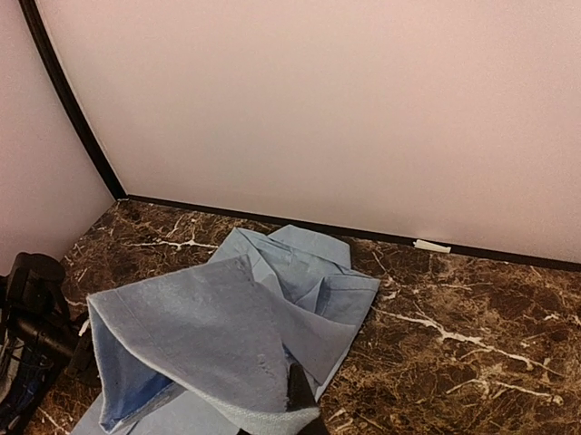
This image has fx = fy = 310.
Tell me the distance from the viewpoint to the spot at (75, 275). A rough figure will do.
586 mm
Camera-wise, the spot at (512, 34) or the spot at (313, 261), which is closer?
the spot at (512, 34)
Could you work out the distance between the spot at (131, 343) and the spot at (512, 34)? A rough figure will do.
420 mm
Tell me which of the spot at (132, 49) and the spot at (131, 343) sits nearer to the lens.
the spot at (131, 343)
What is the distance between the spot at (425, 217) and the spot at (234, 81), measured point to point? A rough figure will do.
372 mm
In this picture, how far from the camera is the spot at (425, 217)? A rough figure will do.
470 mm
